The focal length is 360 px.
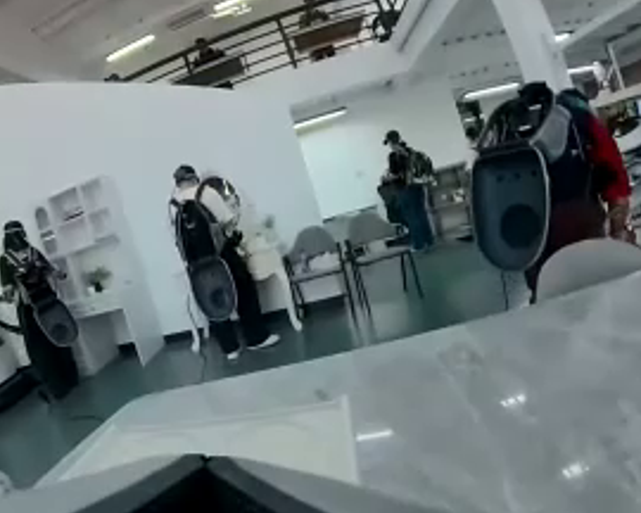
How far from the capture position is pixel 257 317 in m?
2.87

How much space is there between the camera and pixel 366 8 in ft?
15.22

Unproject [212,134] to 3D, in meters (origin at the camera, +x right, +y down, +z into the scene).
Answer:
(-0.961, -1.161, 3.167)

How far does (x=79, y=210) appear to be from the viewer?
306.1 cm

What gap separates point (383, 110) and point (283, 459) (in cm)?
518.7

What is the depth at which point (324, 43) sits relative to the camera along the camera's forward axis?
461.6 centimetres

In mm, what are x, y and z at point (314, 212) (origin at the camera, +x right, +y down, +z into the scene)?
(-48, -404, 3343)

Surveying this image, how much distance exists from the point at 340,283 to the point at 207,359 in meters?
1.41

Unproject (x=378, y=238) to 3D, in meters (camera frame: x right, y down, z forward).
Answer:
(0.515, -0.158, 3.271)

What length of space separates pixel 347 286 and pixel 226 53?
370.5cm

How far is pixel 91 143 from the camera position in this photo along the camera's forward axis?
3019mm

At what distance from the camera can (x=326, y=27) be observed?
4.51 m

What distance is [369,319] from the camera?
2921 millimetres

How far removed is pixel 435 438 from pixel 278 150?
10.357 feet

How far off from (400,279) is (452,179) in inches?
83.00

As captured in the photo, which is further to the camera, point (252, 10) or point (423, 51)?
point (252, 10)

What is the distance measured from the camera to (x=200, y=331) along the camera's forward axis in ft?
10.56

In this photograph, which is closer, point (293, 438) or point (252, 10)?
point (293, 438)

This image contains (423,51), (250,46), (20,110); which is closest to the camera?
(20,110)

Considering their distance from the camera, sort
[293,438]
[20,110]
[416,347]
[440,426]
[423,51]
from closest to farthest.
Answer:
[293,438] → [440,426] → [416,347] → [20,110] → [423,51]

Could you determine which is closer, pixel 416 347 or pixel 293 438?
pixel 293 438

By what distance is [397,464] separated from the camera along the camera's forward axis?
319 mm

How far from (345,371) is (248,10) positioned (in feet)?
23.77
